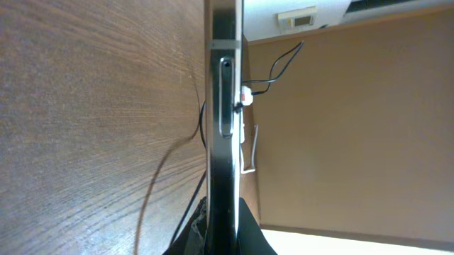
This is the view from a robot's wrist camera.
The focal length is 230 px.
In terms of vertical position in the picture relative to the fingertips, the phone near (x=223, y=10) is further up.
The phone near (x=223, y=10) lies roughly 7.4 centimeters from the fingertips.
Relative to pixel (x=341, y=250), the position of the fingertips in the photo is higher.
